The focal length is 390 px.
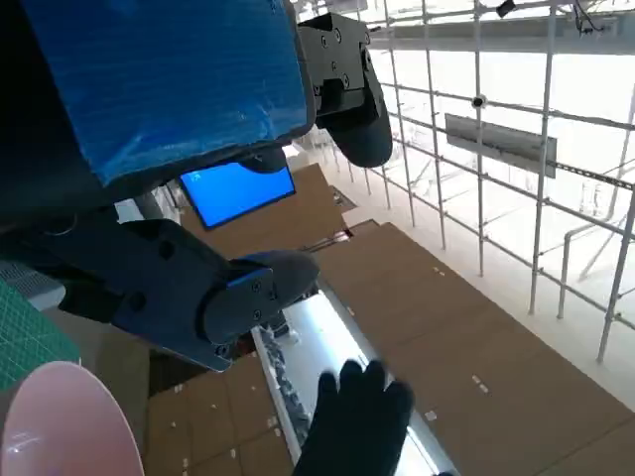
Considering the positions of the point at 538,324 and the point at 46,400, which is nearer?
the point at 46,400

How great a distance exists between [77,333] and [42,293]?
125.0 centimetres

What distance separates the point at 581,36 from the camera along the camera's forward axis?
221.3cm

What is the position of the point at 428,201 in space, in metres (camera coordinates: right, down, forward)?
(1.183, -0.410, 4.113)

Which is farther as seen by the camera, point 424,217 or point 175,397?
point 424,217

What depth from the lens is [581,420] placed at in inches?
72.86

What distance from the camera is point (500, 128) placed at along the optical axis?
3093 mm

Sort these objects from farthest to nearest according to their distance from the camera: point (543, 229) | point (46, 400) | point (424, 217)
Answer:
point (424, 217)
point (543, 229)
point (46, 400)

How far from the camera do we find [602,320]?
102.81 inches

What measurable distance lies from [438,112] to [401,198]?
46.17 inches

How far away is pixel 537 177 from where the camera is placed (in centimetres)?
295.6

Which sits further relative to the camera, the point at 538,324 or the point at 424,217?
the point at 424,217

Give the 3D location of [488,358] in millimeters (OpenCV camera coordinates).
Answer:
(1016, 695, 2279)

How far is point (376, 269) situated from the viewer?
328.9 cm

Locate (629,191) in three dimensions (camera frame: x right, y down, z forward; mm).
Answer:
(1960, -305, 2410)

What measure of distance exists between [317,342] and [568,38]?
256.7 centimetres

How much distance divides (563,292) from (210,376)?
8.570 ft

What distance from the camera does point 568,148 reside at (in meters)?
2.660

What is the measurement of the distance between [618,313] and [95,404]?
3004 mm

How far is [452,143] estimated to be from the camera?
3.610 meters

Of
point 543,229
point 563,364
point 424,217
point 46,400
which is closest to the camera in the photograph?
point 46,400

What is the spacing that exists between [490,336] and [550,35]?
1892 millimetres

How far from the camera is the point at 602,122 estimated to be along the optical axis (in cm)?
238.6
